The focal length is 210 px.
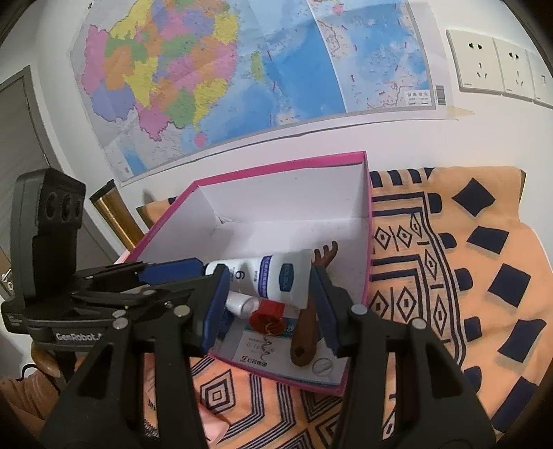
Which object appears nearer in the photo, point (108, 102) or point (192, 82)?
point (192, 82)

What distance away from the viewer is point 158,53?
28.1 cm

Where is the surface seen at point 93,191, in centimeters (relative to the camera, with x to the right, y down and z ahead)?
(-97.6, -14.5, 88.7)

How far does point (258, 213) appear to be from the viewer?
36.4 cm

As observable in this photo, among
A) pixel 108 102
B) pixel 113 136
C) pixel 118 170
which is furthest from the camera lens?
pixel 118 170

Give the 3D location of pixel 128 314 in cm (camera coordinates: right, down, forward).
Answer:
(-6.9, 4.8, 8.0)

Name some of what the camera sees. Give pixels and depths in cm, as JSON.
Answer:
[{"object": "gold flask", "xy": [113, 213], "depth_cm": 43.6}, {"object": "wall map", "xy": [241, 69], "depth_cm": 26.6}]

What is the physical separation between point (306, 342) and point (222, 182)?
272 mm

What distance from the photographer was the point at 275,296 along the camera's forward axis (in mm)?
132

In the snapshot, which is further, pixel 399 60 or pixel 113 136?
pixel 113 136

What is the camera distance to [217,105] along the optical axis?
0.324 m

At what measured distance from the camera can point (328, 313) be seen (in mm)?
79

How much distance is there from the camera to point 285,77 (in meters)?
0.253

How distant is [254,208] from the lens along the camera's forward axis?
0.360 m

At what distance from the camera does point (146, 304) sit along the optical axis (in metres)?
0.095

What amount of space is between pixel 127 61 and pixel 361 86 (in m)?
0.494

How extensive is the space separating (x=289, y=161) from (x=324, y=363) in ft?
0.776

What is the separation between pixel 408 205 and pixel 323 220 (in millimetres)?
132
